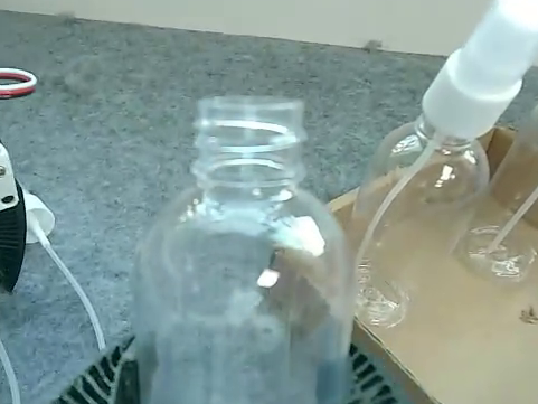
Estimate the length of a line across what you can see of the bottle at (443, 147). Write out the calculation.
Physical size: about 3.3 cm
Endpoints: (404, 126), (488, 171)
Size in pixels = sqrt((488 - 404)^2 + (171 - 126)^2) = 95 px
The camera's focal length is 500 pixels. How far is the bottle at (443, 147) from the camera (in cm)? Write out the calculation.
Depth = focal length * physical size / size in pixels = 500 * 3.3 / 95 = 17.4 cm
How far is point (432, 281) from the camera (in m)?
0.25
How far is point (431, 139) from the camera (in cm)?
16.6
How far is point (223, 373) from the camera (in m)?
0.11
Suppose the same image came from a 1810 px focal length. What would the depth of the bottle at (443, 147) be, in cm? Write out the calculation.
Depth = focal length * physical size / size in pixels = 1810 * 3.3 / 95 = 62.9 cm
